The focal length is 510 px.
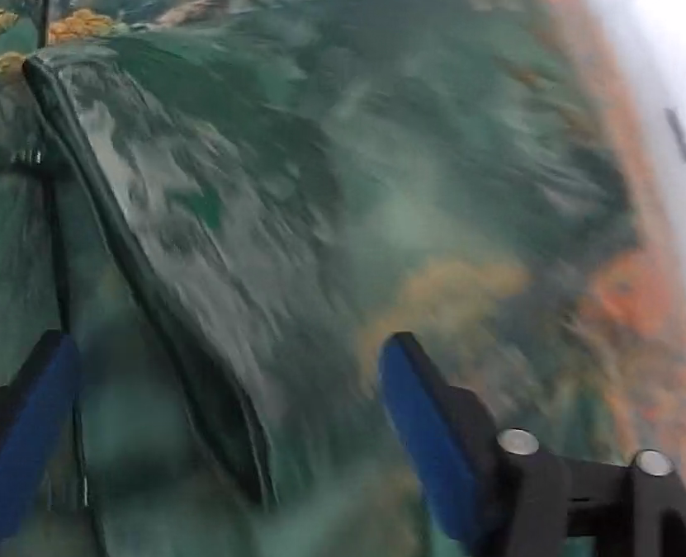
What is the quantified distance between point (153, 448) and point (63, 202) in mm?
71

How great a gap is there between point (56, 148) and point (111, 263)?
38mm

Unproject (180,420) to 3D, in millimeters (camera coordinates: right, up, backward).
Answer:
(-42, -39, -129)

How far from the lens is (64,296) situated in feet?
0.39

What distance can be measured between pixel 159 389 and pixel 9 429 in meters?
0.06

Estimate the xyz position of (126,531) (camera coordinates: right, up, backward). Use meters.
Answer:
(-0.051, -0.067, -0.112)

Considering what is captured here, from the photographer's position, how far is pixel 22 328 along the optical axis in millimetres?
109

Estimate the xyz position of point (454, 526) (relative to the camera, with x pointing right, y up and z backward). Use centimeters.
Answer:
(2.1, -4.3, -8.0)

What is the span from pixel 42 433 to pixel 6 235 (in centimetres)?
6.1

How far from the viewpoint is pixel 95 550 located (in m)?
0.11

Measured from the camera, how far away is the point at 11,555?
0.305 ft

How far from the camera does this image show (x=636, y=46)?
1182mm

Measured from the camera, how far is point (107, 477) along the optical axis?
0.371ft

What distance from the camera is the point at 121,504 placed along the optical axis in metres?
0.11

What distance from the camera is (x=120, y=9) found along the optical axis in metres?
0.15

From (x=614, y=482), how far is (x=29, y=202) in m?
0.15

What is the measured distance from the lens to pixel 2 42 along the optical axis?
121mm

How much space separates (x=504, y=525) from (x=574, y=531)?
0.065 ft
